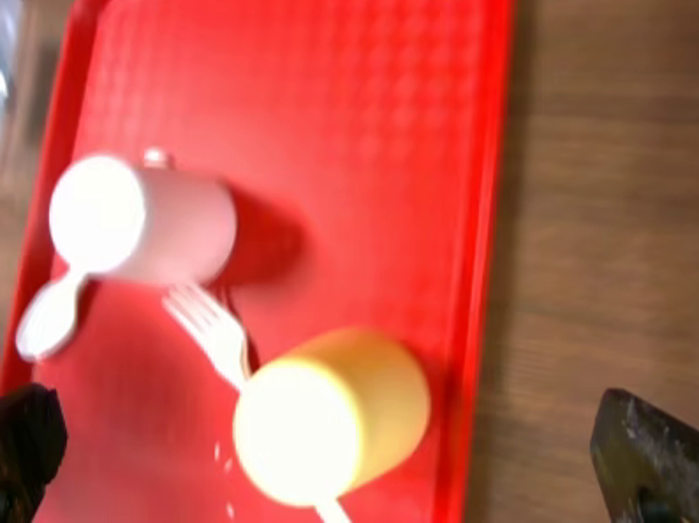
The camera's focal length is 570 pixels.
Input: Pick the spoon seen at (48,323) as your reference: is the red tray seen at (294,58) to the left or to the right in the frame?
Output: Right.
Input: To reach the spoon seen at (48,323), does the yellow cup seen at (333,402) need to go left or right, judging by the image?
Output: Left.
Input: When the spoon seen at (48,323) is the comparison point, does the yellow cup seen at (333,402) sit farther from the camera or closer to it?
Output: Closer.
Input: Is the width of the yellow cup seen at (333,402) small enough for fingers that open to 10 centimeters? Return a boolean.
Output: True
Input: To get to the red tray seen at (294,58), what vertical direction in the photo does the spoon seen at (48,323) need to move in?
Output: Up.
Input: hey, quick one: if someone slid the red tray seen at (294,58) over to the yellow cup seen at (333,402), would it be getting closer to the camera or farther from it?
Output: Closer.
